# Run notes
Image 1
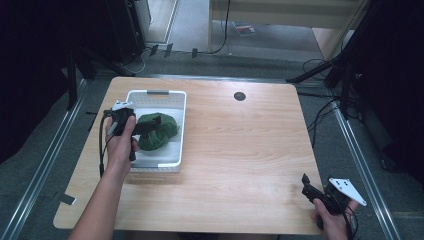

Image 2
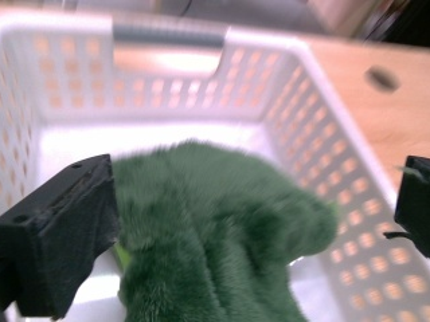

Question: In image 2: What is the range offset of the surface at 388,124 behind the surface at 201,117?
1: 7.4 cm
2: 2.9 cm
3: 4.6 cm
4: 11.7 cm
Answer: 1: 7.4 cm

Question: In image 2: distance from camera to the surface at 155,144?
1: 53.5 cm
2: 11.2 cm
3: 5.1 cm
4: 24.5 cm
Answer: 4: 24.5 cm

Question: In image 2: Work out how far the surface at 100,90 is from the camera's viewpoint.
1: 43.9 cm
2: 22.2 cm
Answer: 2: 22.2 cm

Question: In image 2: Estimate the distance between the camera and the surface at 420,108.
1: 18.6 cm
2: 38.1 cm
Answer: 2: 38.1 cm

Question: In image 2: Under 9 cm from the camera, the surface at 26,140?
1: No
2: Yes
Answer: 1: No

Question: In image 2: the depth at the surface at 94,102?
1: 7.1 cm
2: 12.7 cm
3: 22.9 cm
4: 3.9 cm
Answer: 3: 22.9 cm

